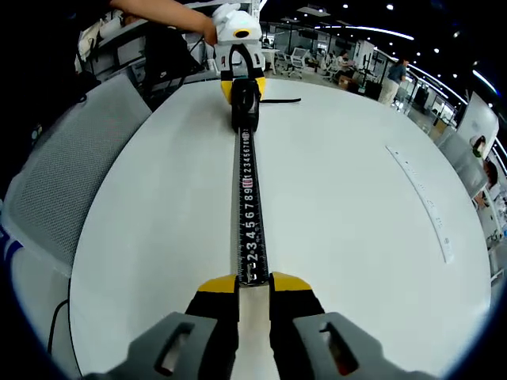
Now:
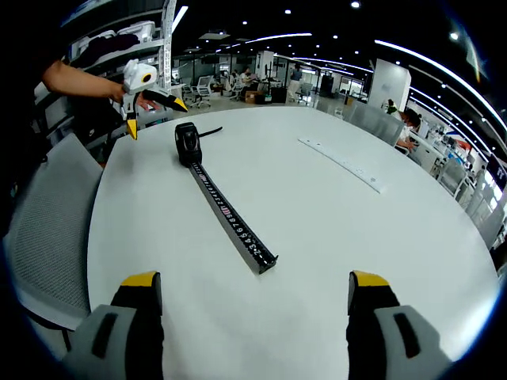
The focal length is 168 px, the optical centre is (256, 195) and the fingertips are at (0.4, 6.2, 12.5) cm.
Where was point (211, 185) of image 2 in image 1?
[250, 154]
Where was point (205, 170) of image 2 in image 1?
[254, 139]
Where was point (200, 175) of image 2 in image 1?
[245, 142]
